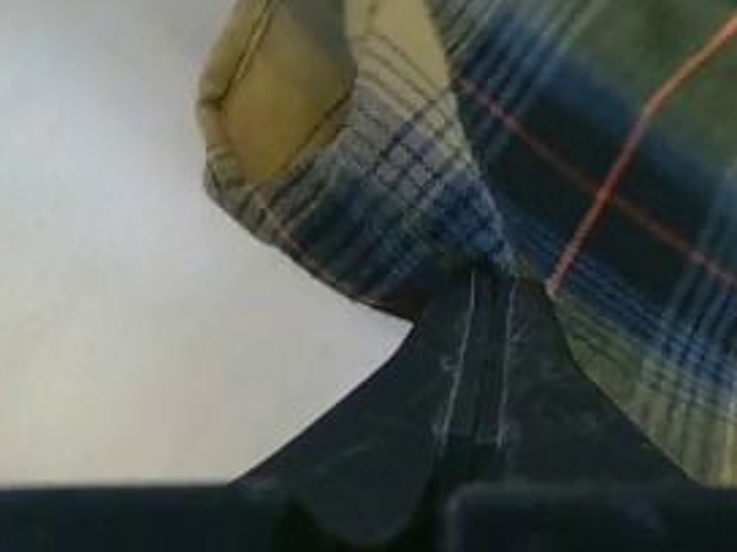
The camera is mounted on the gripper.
<question>Give me the depth of the spot at pixel (x=451, y=247). Tell me briefly.</question>
<answer>The spot at pixel (x=451, y=247) sits about 169 millimetres away.</answer>
<question>What's the depth to the spot at pixel (x=153, y=60)? Tell me briefly.</question>
<answer>Somewhere near 229 millimetres.</answer>
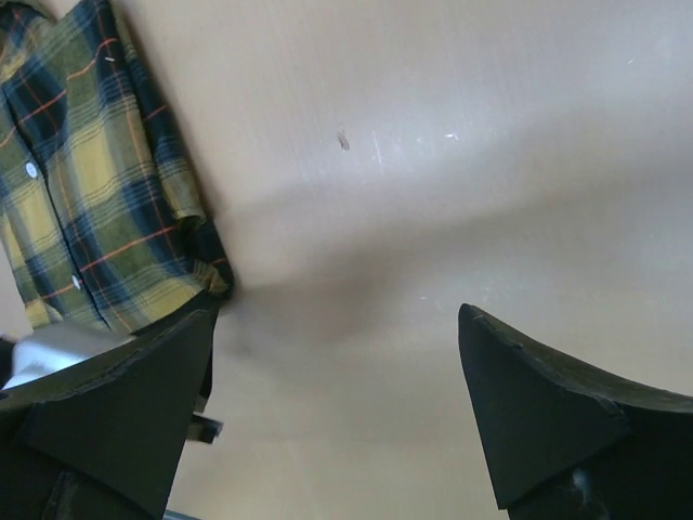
<question>Give me the depth of the spot at pixel (x=236, y=61). Tell me briefly.</question>
<answer>The spot at pixel (x=236, y=61) sits about 277 millimetres away.</answer>
<question>What's the depth to the spot at pixel (x=53, y=446)? Tell me briefly.</question>
<answer>Somewhere near 71 millimetres.</answer>
